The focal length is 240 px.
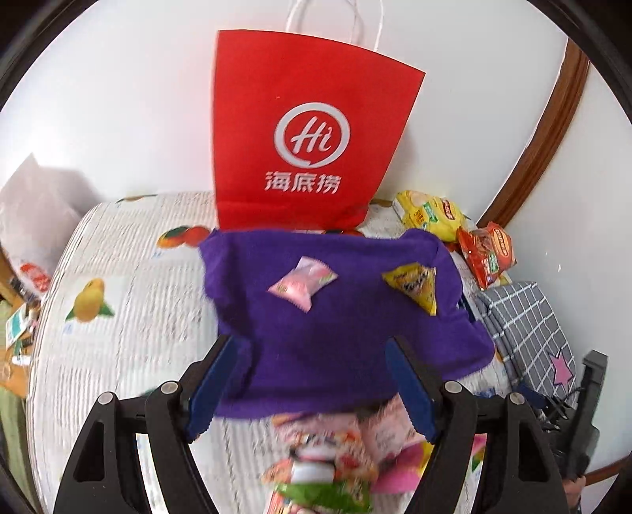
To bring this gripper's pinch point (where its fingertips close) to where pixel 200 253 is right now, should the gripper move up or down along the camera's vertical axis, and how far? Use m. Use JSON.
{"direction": "up", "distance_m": 0.060}

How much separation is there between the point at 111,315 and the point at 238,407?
0.198m

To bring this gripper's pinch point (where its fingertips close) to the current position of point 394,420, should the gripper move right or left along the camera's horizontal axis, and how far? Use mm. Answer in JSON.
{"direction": "right", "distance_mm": 74}

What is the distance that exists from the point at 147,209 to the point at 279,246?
0.252m

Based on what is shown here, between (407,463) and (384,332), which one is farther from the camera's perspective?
(384,332)

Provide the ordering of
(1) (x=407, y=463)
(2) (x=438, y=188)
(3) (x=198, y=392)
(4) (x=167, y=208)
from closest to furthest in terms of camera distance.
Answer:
(3) (x=198, y=392) → (1) (x=407, y=463) → (4) (x=167, y=208) → (2) (x=438, y=188)

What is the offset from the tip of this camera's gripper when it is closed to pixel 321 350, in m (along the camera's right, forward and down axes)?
(0.010, 0.121, 0.047)

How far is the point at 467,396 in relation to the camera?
0.063 m

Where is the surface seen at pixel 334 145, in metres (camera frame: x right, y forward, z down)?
(0.026, 0.254, -0.150)

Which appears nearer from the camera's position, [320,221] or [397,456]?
[397,456]

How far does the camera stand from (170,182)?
0.360 meters

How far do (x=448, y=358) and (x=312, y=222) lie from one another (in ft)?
0.887

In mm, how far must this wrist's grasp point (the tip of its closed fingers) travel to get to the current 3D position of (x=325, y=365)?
126

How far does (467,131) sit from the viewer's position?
1.177 ft

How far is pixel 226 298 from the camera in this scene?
0.231 m

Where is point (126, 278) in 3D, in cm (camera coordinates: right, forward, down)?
(-24.2, 25.0, 0.6)

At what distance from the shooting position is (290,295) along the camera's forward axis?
0.885 ft

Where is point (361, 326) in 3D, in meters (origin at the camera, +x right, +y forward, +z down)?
(0.059, 0.279, 0.062)

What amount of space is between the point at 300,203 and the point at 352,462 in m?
0.299

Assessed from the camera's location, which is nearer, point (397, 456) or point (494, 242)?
point (397, 456)

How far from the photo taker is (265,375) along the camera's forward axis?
0.727ft

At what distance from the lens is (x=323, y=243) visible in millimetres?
318

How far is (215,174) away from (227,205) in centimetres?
5.2

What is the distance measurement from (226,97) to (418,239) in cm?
33.9

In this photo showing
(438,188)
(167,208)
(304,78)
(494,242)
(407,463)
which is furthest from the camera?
(438,188)

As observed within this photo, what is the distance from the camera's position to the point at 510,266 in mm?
411

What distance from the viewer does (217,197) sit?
292mm
